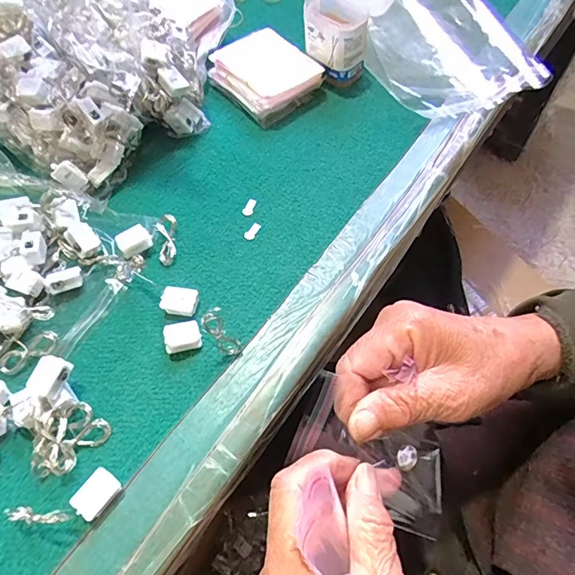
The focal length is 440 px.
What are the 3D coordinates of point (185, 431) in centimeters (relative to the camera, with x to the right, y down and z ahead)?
(-7.3, 10.3, 31.2)

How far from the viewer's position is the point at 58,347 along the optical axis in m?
0.35

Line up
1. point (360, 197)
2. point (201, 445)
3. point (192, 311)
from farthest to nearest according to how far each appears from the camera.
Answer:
point (360, 197) → point (192, 311) → point (201, 445)

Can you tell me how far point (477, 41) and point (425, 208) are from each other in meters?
0.25

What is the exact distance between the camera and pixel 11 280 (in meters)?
0.36

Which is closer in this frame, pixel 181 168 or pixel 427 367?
pixel 427 367

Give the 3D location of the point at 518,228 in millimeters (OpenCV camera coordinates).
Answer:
(583, -149, 1099)

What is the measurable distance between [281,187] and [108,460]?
0.27m

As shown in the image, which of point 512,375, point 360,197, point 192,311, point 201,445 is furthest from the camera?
point 360,197

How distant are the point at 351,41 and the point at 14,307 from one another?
0.39 metres

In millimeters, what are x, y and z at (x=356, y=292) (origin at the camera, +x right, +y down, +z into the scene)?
(57, 4, 360)

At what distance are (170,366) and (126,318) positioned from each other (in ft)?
0.19

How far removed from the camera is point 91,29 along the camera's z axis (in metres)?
0.40

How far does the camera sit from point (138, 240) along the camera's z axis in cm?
37.7

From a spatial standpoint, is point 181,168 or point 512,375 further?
point 181,168

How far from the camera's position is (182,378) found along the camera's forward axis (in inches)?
13.07

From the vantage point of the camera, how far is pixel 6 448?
0.31m

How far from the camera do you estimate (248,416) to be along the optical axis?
0.32 metres

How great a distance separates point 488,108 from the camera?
17.79 inches

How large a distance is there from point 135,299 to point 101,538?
17.4 centimetres

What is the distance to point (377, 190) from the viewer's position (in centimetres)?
41.0

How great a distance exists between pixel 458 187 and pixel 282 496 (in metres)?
1.14

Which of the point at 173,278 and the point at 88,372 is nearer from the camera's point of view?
the point at 88,372
